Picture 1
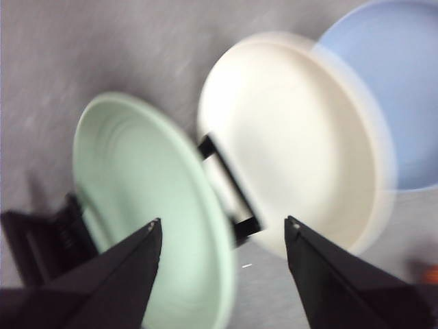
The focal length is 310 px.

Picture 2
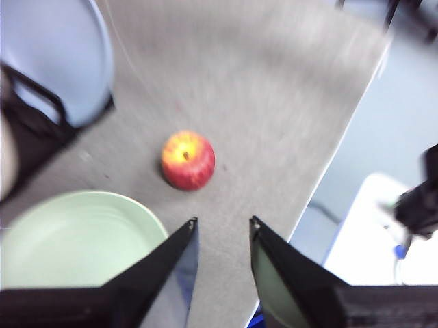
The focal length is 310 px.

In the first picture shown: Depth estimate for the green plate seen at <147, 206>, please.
About 27.1 centimetres
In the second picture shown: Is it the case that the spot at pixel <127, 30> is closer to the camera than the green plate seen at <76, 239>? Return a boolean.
False
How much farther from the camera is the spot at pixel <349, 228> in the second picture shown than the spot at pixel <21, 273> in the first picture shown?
18.1 centimetres
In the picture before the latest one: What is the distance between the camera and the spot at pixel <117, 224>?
About 29.5 centimetres
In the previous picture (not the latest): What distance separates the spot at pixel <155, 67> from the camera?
About 40.0 centimetres
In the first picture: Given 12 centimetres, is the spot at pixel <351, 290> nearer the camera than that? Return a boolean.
True
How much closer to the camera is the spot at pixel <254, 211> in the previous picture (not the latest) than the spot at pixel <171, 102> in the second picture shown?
21.6 centimetres
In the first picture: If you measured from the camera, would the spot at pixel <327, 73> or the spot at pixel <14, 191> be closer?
The spot at pixel <327, 73>
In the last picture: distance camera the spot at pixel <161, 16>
About 60.0 centimetres
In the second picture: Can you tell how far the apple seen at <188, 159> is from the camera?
About 38.2 centimetres
